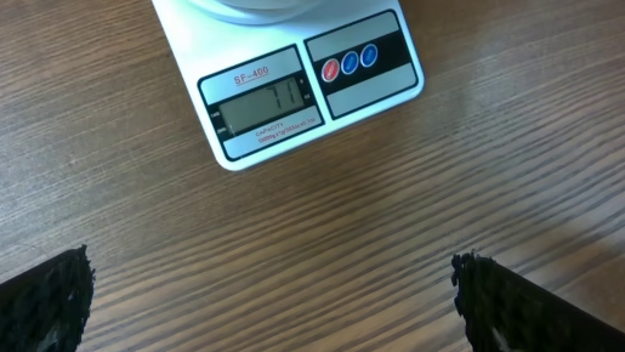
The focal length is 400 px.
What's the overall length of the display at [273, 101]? It's 51 millimetres long.
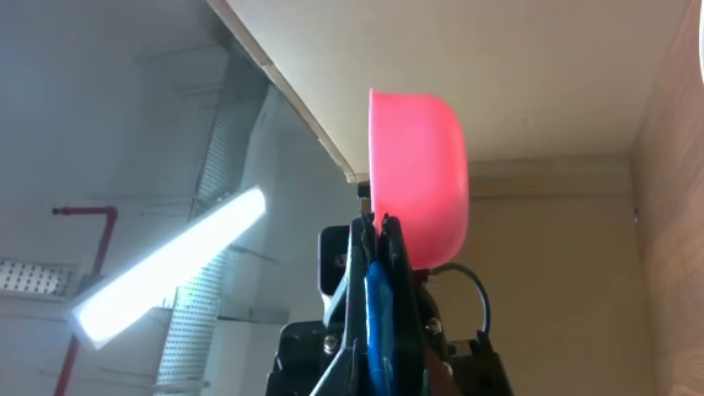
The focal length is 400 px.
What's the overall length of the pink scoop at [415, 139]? It's 59 millimetres long.
